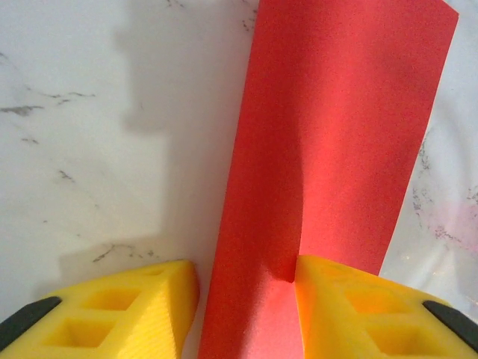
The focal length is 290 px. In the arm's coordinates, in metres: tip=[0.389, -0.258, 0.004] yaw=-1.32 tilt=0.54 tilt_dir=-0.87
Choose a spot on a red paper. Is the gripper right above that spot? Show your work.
Red paper: at (344, 72)
Spot straight below the gripper: (240, 269)
Error right in the picture ≈ 0.032 m
Error up in the picture ≈ 0.061 m
Picture right, in the arm's axes = (cos(yaw), sin(yaw)) = (cos(-1.32), sin(-1.32)) = (0.248, -0.969)
Picture up, in the arm's axes = (-sin(yaw), cos(yaw)) = (0.969, 0.248)
Move = error right * picture right + error up * picture up = 0.032 * (0.248, -0.969) + 0.061 * (0.969, 0.248) = (0.067, -0.016) m
New position = tip + move = (0.389, -0.258) + (0.067, -0.016) = (0.456, -0.274) m
Distance to move = sqrt(0.067^2 + (-0.016)^2) = 0.069 m
Lined up (within 0.02 m)? 0.069 >= 0.02, so no
